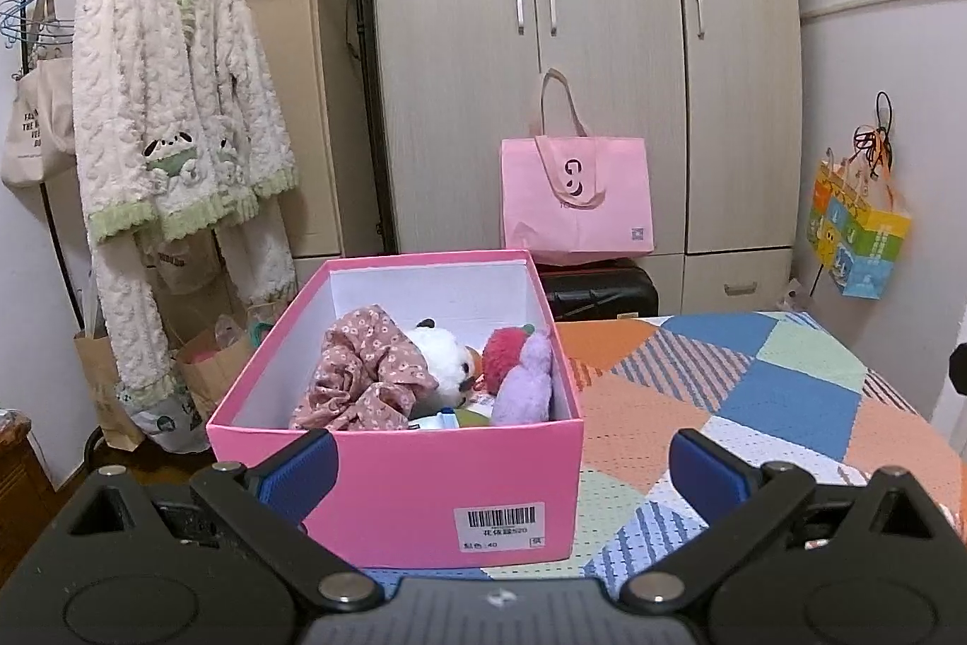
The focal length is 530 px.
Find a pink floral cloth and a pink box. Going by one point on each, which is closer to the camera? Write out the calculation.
Pink floral cloth: at (372, 373), depth ≈ 36.8 cm
Pink box: at (403, 494), depth ≈ 26.4 cm
Depths: 26.4 < 36.8
Answer: pink box
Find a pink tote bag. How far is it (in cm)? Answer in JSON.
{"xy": [576, 198], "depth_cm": 107.5}
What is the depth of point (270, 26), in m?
1.076
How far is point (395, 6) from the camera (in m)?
1.000
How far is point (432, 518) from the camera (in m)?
0.272
